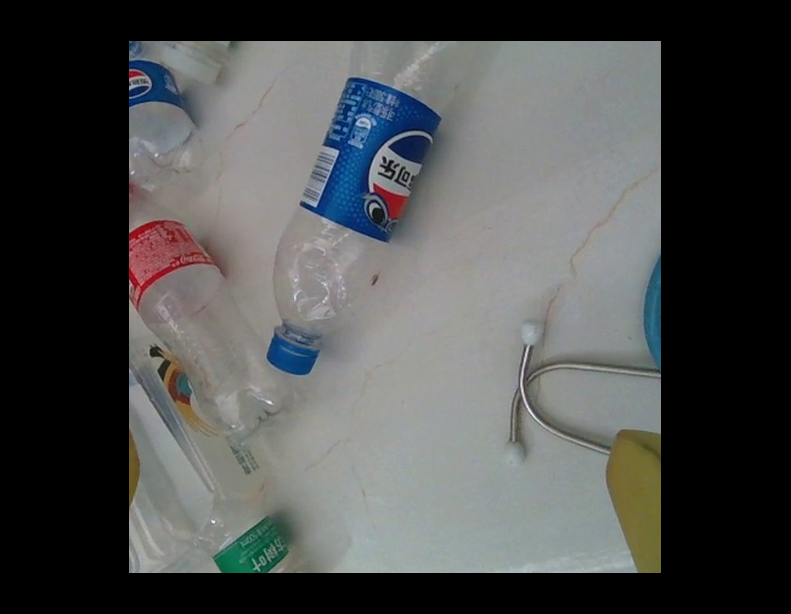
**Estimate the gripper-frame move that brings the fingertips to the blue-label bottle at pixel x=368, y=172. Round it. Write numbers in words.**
left: zero centimetres, up: one centimetre, forward: eighteen centimetres

